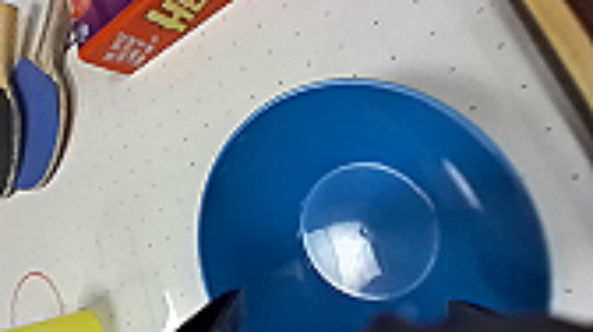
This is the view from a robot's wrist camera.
- Which is farther from the spot the photo was taken from, the surface at (305,298) or the surface at (453,277)?
- The surface at (305,298).
- I need the actual distance from the surface at (442,192) to the surface at (347,150), not the on-screen one.
- 5.8 centimetres.
- More than 30 centimetres between the camera and the surface at (587,252)? Yes or no?
- No.
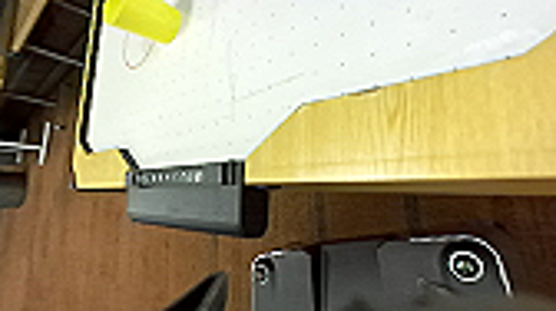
- Which is farther from the spot the photo was taken from, the surface at (339,133) or the surface at (143,163)?
- The surface at (143,163).
- I need the actual distance from the surface at (253,47) to the surface at (143,163), not the on-screen one.
- 23.0 centimetres.
- More than 50 centimetres between the camera and the surface at (299,170)? Yes or no?
- No.
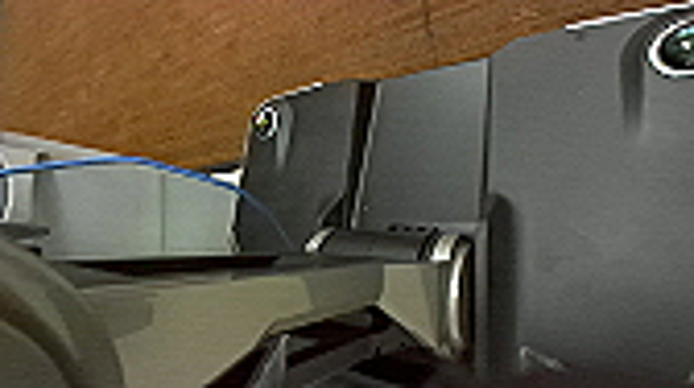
- Which is farther from the spot the photo was taken from, the surface at (324,76) or the surface at (559,138)?
- The surface at (324,76).
- I need the actual distance from the surface at (601,336) to the surface at (192,150), not the on-screen one.
- 110.0 centimetres.
- More than 20 centimetres between the camera and the surface at (423,171)? Yes or no?
- Yes.
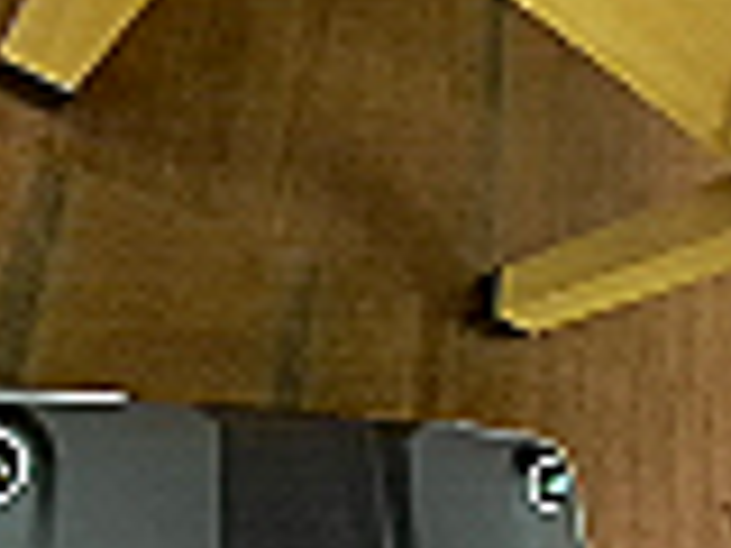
- Which is farther from the spot the photo was taken from, the surface at (187,205) or the surface at (22,534)?
- The surface at (187,205).
- I need the actual distance from the surface at (187,205) to the surface at (370,196), not the on-screen one.
- 27.3 centimetres.
- More than 300 centimetres between the camera and the surface at (680,516)? Yes or no?
- No.
